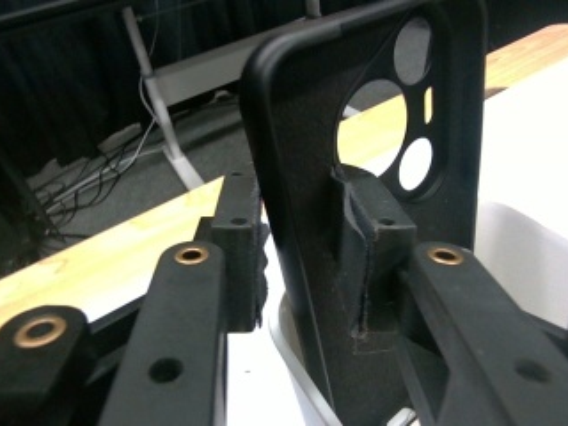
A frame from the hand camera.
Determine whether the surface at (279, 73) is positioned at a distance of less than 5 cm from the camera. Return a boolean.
false

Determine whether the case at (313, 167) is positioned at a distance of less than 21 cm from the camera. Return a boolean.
true

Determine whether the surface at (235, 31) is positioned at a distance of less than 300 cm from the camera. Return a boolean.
true

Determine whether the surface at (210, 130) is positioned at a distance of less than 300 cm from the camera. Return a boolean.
true

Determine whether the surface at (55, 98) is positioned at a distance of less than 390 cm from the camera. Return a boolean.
true

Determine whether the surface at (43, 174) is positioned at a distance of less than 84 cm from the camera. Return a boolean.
false

